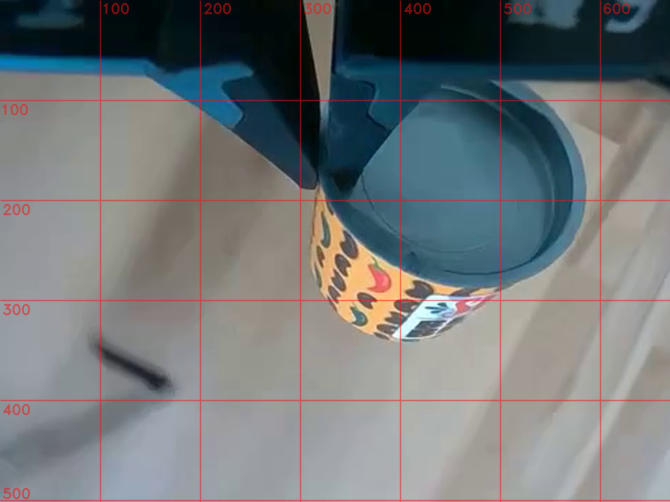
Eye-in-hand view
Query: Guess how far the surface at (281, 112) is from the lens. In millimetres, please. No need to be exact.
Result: 70 millimeters.
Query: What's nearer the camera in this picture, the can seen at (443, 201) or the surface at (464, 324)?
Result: The can seen at (443, 201).
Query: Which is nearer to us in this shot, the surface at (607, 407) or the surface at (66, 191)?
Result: The surface at (607, 407).
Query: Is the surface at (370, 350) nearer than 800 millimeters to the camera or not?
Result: Yep.
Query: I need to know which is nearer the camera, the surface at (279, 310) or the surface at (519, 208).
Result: The surface at (519, 208).
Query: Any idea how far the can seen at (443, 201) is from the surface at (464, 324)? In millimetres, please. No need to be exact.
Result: 263 millimeters.
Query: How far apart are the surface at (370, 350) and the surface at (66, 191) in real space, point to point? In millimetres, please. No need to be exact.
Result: 292 millimeters.
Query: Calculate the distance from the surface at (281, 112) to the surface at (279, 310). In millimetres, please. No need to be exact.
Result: 314 millimeters.
